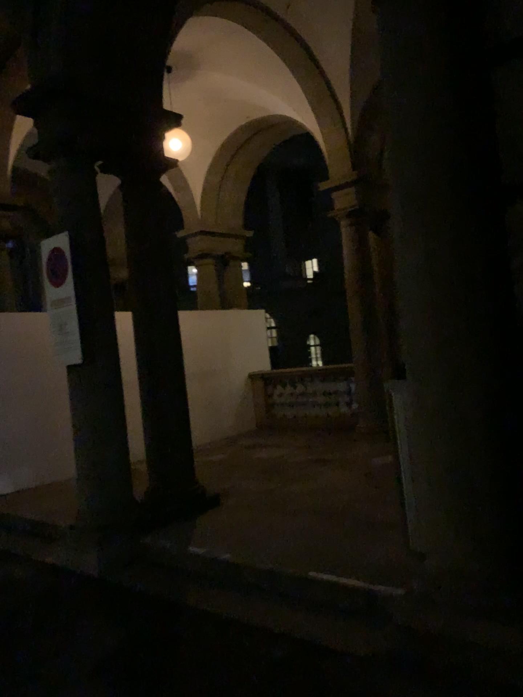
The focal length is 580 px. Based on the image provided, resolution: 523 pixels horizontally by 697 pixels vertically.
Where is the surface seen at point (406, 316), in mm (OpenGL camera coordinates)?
(657, 113, -2631)

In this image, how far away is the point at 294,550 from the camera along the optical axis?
377 centimetres

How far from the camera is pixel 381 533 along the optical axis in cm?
388

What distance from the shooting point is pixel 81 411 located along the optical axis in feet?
14.8

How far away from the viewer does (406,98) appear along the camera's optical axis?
2609 mm

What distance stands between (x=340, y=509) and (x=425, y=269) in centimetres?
250

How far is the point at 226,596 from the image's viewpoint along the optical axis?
3551mm

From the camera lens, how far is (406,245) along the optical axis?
2621 millimetres

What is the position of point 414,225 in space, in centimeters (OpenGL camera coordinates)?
(68, 51, -260)

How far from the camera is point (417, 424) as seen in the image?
8.72 feet

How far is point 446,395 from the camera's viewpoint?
2.56m

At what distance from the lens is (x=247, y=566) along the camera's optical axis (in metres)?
3.74

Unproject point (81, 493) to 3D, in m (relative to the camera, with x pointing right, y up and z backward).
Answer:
(-1.38, -1.17, -4.49)

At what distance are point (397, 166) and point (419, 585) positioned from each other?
1912 mm
